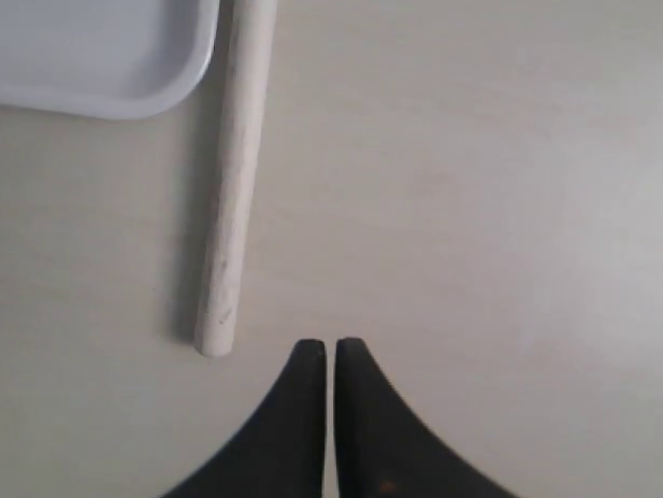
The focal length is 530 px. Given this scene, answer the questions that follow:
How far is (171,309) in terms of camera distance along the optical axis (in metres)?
0.206

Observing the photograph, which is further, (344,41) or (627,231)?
(627,231)

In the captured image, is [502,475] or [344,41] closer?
[344,41]

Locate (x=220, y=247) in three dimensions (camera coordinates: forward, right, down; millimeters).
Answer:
(190, -40, 0)

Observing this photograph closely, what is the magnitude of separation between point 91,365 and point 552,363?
19.1cm

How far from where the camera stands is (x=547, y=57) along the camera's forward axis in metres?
0.203

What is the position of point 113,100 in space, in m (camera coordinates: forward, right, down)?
(0.182, -0.075, -0.051)

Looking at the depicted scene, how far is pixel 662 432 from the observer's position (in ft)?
0.831

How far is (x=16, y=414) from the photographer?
20.6 centimetres

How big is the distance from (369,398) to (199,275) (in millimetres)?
128

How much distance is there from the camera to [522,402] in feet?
0.782

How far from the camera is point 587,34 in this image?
0.203 meters

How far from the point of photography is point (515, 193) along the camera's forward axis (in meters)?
0.215

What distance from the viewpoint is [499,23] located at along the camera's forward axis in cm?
19.8

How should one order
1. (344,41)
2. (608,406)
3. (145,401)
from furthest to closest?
1. (608,406)
2. (145,401)
3. (344,41)

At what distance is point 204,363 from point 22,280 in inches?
2.89

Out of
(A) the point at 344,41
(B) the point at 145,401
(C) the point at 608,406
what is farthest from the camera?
(C) the point at 608,406

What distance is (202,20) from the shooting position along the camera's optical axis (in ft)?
0.596

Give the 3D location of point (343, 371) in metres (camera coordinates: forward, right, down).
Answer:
(0.100, 0.002, 0.023)

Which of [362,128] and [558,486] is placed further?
[558,486]

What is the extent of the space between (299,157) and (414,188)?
47mm

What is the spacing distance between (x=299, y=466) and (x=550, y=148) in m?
0.182

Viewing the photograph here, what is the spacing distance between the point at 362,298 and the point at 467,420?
0.075 m
